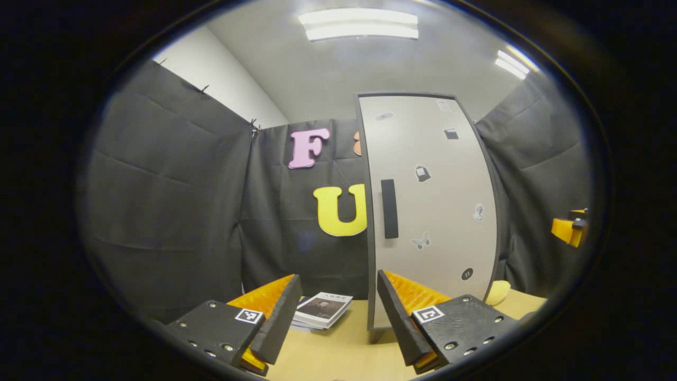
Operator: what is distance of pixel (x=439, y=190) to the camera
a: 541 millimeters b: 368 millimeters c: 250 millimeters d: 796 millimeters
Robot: b
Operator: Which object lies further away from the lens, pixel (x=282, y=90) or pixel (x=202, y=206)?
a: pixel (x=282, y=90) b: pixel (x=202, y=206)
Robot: a
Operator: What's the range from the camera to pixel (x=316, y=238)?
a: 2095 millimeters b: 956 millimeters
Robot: b
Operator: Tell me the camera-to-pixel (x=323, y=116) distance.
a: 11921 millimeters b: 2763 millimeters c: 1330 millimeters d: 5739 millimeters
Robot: b
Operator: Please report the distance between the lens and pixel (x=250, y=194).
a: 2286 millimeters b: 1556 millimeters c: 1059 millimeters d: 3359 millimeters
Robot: c
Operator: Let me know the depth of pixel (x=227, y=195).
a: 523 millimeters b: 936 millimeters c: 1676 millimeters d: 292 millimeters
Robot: b
